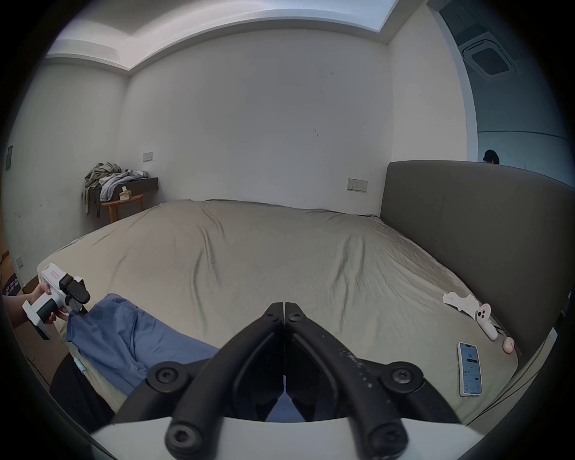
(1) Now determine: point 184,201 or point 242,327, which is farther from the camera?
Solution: point 184,201
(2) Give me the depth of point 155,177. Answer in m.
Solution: 1.42 metres
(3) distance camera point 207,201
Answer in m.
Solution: 1.44 metres
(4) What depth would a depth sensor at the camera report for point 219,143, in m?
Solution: 1.32 metres
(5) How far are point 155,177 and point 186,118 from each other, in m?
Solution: 0.71 metres
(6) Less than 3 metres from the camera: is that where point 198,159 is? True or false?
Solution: true
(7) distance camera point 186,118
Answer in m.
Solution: 1.24 metres
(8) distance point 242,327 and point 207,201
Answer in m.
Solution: 1.38 metres
